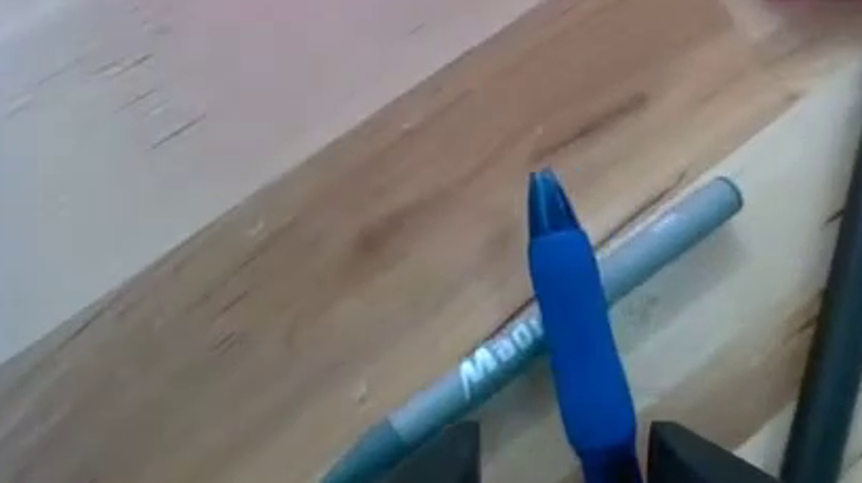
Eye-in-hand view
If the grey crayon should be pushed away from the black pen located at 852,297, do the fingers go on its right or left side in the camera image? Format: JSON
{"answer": "right"}
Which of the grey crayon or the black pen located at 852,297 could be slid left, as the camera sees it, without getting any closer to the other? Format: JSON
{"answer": "the grey crayon"}
